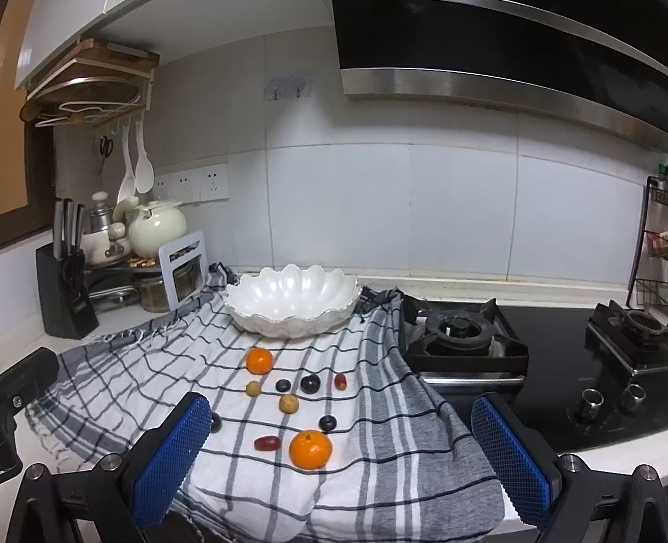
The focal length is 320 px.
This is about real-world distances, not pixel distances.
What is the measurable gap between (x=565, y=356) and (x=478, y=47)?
596 mm

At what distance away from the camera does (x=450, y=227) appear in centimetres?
70.6

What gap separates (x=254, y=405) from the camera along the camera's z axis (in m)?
0.41

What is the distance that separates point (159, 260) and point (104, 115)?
1.456ft

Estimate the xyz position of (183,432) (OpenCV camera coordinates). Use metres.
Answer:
(-0.049, 0.051, 0.086)

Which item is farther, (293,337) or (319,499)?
(293,337)

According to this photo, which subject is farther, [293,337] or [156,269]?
[156,269]

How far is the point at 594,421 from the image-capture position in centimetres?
30.4

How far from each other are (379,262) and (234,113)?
52.0cm

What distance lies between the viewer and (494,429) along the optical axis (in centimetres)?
8.8

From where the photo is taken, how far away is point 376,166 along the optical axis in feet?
2.27

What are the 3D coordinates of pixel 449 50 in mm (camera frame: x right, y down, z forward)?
(208, -416, 461)

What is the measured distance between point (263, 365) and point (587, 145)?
879mm

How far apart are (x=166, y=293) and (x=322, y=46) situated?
2.196 feet

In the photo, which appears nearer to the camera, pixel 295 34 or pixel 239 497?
pixel 239 497

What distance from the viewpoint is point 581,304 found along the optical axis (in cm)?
66.2

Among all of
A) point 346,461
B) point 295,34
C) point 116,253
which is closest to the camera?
point 346,461

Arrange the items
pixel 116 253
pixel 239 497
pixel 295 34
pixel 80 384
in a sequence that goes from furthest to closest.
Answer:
pixel 116 253
pixel 295 34
pixel 80 384
pixel 239 497

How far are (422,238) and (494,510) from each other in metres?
0.60

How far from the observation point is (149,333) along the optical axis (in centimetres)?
59.3

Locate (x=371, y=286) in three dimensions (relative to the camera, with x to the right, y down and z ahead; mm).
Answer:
(91, 35, 769)

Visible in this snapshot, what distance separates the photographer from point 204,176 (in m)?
0.76

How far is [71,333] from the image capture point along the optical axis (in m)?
0.56
